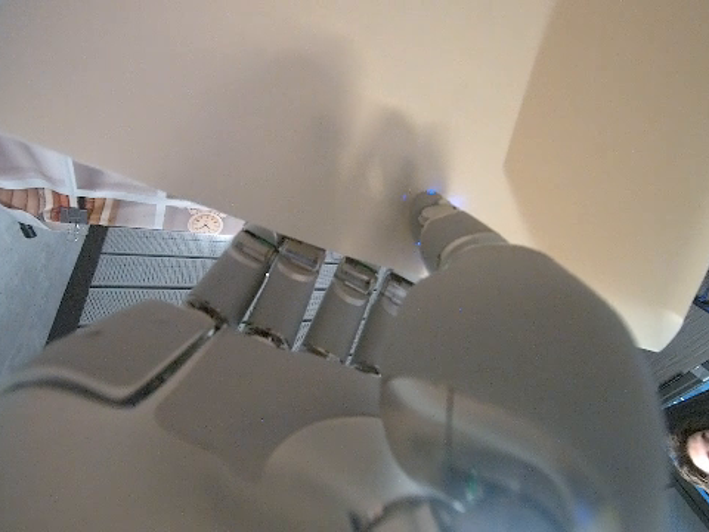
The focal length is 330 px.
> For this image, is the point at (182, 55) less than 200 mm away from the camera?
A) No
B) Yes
B
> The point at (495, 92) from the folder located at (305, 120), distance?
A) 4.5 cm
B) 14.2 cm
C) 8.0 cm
C
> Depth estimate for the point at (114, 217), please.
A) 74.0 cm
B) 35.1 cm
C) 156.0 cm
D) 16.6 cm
A
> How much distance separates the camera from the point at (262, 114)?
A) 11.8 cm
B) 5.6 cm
A
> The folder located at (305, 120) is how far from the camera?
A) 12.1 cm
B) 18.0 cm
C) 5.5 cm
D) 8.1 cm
A
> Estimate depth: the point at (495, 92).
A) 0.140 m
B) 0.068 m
A
